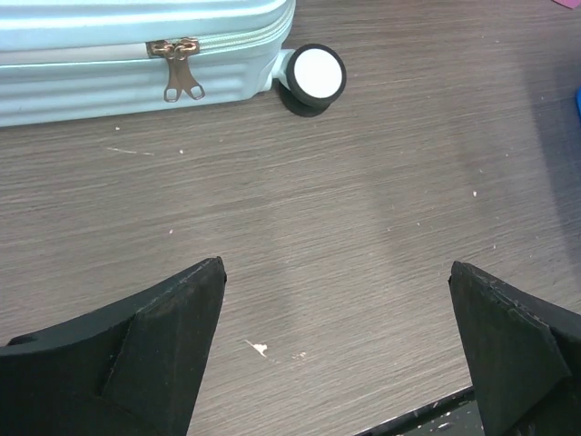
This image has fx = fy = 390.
If this photo were mirrored left-to-right, would the caster wheel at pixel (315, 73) then appear to the left of the luggage? Yes
If the luggage and the caster wheel swapped places, would the luggage look bigger to the camera afterward? No
Numbering them 1 and 2 from the right in this photo, which gets number 1, the luggage or the caster wheel? The caster wheel
If a depth image from this camera shows near things brighter, would the luggage appear darker than the caster wheel? No
